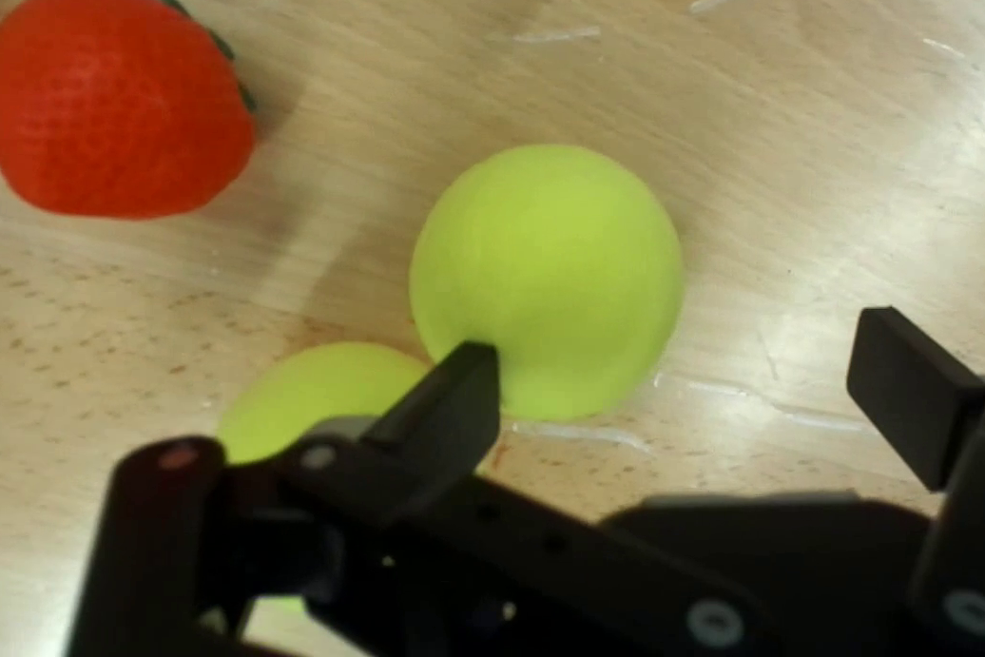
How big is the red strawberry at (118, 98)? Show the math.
True size: about 4.7 cm
Edge pixels: (29, 204), (189, 16)
Size in pixels = sqrt((189 - 29)^2 + (204 - 16)^2) = 247 px
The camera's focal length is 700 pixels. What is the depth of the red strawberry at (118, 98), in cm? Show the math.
Distance = focal length * true size / size in pixels = 700 * 4.7 / 247 = 13.3 cm
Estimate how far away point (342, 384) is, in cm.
15.7
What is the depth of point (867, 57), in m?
0.174
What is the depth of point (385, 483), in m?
0.094
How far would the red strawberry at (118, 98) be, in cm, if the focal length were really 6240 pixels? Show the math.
Distance = focal length * true size / size in pixels = 6240 * 4.7 / 247 = 118.7 cm
